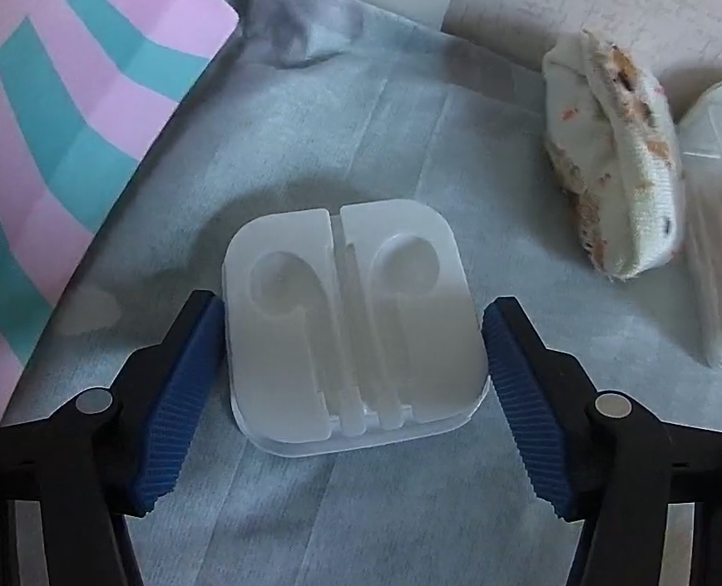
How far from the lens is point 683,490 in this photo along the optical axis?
0.218 ft

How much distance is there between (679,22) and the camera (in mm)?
169

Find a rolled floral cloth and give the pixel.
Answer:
(614, 157)

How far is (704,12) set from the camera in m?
0.159

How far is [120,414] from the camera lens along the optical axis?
0.249ft

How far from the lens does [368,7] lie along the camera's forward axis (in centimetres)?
20.6

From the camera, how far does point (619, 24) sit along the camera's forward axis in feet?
0.598

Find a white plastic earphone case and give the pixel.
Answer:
(350, 326)

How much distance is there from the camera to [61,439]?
68 mm

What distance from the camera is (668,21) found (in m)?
0.171
